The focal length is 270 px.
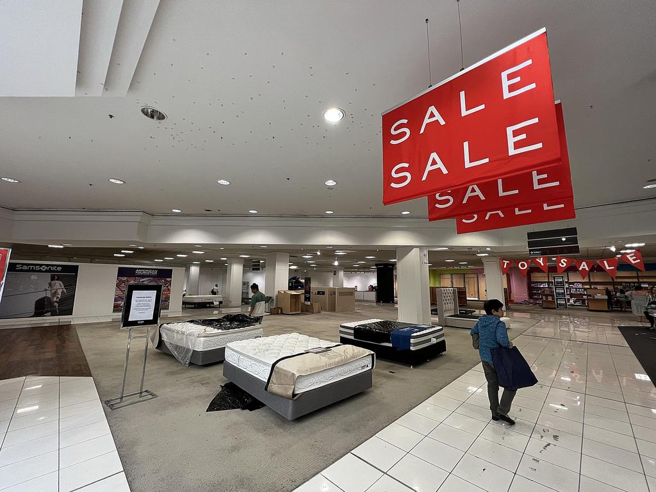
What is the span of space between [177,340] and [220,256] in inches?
384

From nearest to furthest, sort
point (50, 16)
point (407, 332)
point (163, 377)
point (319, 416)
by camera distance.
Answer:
point (50, 16) < point (319, 416) < point (163, 377) < point (407, 332)

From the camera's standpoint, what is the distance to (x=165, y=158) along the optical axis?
4250 millimetres

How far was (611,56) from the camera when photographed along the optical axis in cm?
223

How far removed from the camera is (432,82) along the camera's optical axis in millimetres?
2625

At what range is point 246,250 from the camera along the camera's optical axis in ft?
37.8

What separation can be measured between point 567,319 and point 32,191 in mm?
17880

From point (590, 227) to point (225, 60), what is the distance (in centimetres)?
875

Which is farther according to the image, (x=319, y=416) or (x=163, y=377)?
(x=163, y=377)

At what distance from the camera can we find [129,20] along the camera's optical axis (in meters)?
1.90

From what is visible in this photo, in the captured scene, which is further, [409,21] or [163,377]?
[163,377]

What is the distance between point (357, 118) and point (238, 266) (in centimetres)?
1375

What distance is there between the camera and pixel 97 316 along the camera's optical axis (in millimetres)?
10484

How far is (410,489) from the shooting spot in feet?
6.36

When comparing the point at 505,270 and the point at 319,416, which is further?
the point at 505,270

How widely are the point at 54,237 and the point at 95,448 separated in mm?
7708

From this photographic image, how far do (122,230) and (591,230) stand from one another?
12.4m

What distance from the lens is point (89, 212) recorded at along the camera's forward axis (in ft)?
24.3

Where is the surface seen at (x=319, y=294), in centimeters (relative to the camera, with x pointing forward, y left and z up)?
(1475, 45, -269)

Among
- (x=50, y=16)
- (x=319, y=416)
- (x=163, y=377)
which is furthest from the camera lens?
(x=163, y=377)

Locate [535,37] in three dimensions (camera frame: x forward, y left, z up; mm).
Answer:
(1415, -1108, 1112)

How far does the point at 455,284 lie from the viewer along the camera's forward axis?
23938mm

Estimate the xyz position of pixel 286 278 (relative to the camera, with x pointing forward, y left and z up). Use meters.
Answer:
(12.70, 1.98, -1.55)
